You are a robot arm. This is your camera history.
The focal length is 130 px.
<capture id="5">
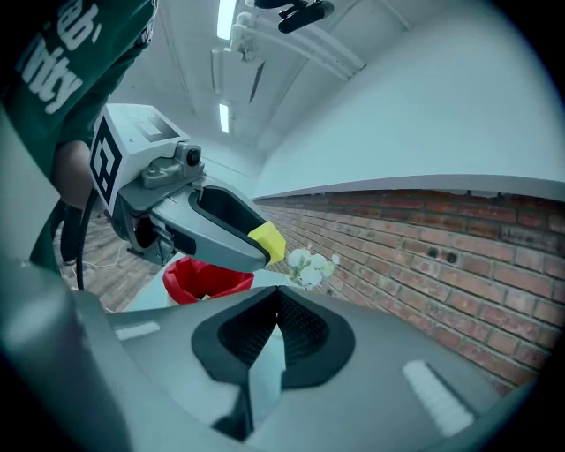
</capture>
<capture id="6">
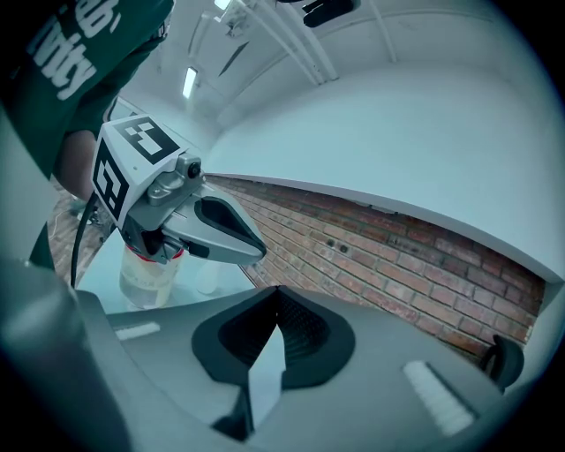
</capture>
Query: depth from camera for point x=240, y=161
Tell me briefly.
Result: Close to 1.426 meters.
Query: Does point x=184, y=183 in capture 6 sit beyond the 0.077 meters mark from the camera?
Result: Yes
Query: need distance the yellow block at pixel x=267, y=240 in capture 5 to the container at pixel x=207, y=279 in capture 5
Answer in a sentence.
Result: My estimate is 0.268 meters.
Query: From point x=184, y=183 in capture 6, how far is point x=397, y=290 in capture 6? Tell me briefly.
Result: Somewhere around 0.679 meters.
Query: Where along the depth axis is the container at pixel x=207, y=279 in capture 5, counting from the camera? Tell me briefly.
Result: Estimated at 0.288 meters.
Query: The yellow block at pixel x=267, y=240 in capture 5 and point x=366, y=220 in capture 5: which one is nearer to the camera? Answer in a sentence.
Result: That's the yellow block at pixel x=267, y=240 in capture 5.
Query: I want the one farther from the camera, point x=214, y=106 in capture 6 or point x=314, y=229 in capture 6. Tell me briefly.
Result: Point x=214, y=106 in capture 6, by depth.
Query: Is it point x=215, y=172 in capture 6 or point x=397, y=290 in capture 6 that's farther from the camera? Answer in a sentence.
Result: Point x=215, y=172 in capture 6 is more distant.
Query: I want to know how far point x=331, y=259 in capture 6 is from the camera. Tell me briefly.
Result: About 0.598 meters.
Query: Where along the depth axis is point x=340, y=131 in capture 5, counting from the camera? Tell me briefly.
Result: 0.852 meters or so.
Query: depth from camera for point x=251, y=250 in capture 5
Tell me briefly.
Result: Estimated at 0.103 meters.
